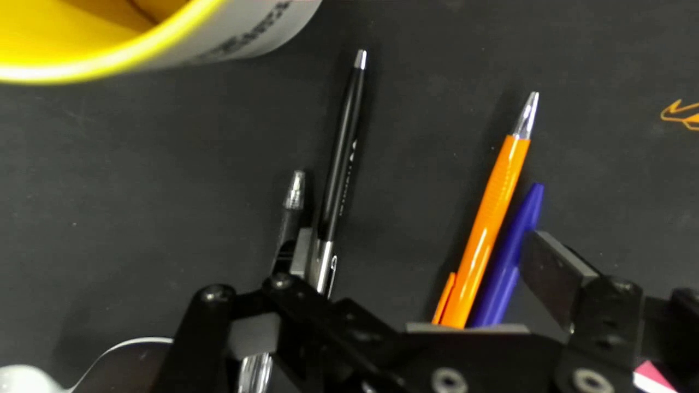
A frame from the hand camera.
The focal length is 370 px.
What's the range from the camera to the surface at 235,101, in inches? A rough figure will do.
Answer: about 6 in
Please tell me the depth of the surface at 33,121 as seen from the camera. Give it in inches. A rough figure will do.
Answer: about 6 in
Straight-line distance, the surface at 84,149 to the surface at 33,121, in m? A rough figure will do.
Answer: about 0.02 m
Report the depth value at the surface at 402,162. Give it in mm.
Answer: about 155 mm
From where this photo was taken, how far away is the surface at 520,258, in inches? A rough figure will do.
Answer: about 6 in
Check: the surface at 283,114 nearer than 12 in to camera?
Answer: yes
